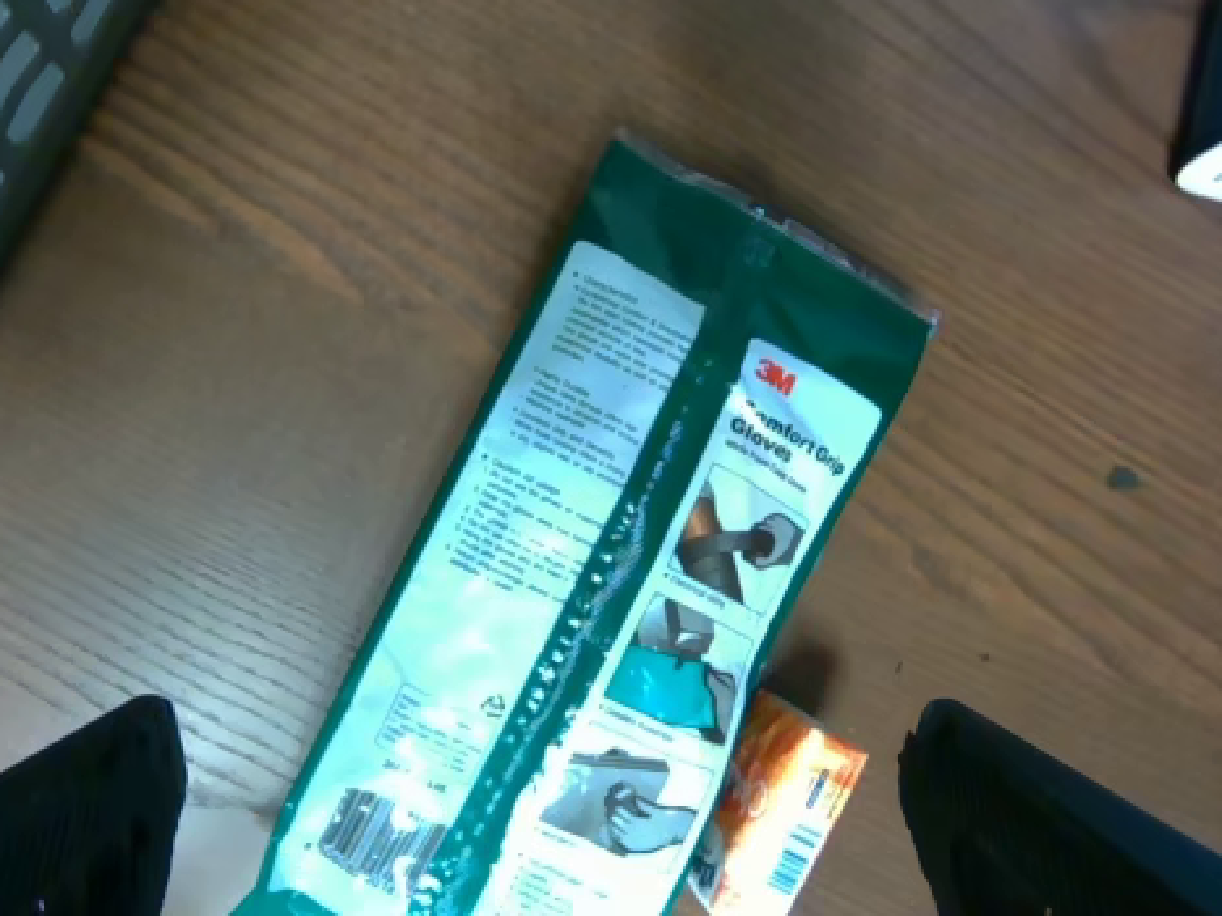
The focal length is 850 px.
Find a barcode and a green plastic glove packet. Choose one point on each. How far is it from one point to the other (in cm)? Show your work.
Barcode: pixel (378, 838), depth ~ 28.0 cm
Green plastic glove packet: pixel (506, 794), depth ~ 28.1 cm
Offset in the image plane ~ 4.5 cm
Depth offset = 28.1 - 28.0 = 0.1 cm
Total distance = sqrt(offset in the image plane**2 + depth offset**2) = sqrt(4.5**2 + 0.1**2) = 4.5 cm
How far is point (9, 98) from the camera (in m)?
0.239
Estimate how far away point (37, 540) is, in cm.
30.5
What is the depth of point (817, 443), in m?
0.299
